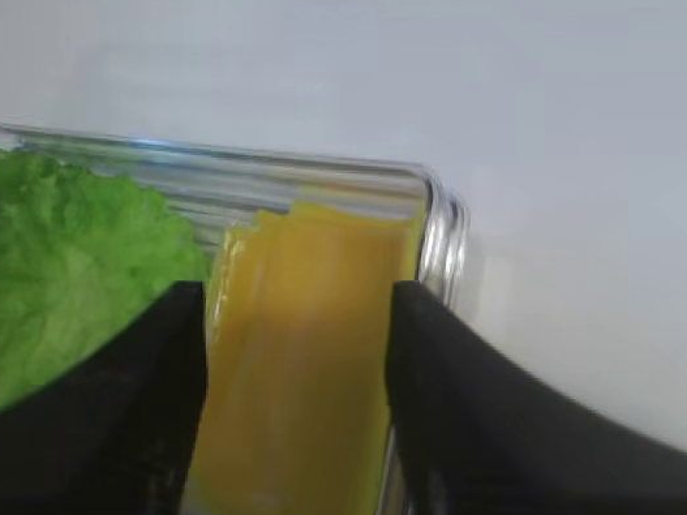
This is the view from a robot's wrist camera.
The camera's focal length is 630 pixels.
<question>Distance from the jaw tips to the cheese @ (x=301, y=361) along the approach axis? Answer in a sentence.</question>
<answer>The remaining forward travel before the fingers are even with the cheese @ (x=301, y=361) is 2.3 in.</answer>
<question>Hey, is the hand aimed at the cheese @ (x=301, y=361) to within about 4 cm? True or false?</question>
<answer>false</answer>
